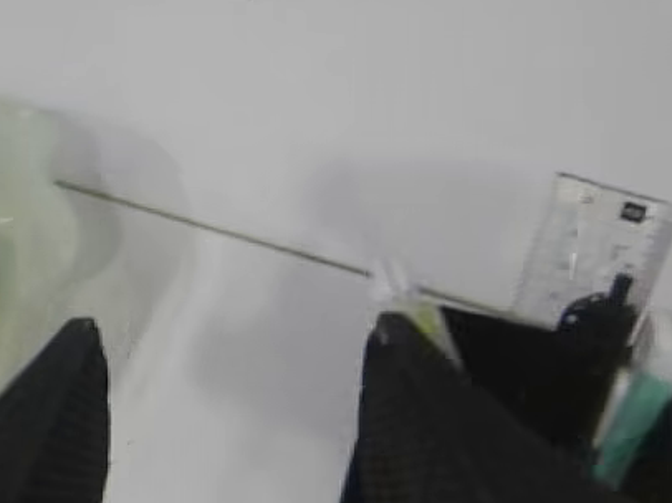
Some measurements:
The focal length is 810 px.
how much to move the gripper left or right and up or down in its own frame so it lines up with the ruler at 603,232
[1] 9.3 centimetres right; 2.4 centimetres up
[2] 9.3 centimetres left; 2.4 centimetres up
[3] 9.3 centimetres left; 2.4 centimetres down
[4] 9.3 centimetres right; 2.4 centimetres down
[4]
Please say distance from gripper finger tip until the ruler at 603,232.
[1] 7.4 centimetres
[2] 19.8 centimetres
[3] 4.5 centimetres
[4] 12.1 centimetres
[4]
